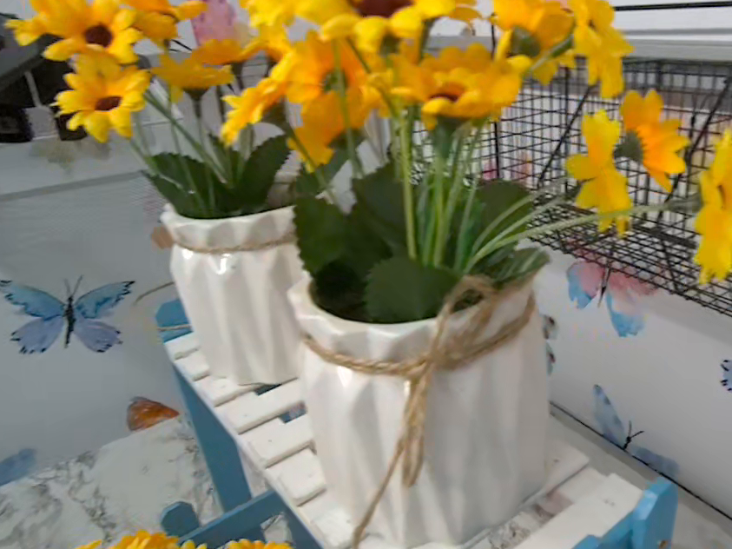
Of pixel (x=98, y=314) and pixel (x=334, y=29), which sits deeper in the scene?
pixel (x=98, y=314)
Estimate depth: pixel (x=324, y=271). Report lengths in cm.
21.6 cm
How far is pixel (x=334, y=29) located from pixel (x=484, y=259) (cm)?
8.7 cm
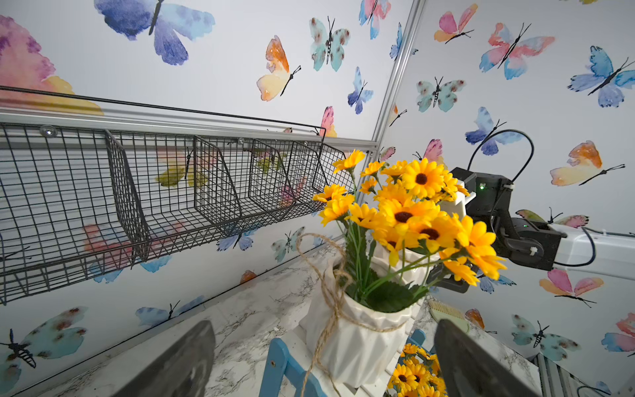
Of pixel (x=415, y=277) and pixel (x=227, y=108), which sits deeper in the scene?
pixel (x=227, y=108)
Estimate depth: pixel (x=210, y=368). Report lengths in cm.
9.2 cm
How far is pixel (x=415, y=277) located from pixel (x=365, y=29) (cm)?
67.2 cm
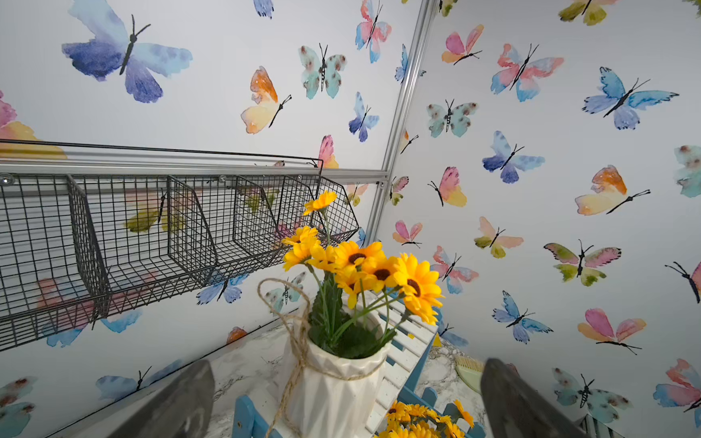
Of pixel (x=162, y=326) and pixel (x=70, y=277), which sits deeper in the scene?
pixel (x=162, y=326)
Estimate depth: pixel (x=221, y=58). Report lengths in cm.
43.2 cm
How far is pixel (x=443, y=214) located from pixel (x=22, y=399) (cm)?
95.6 cm
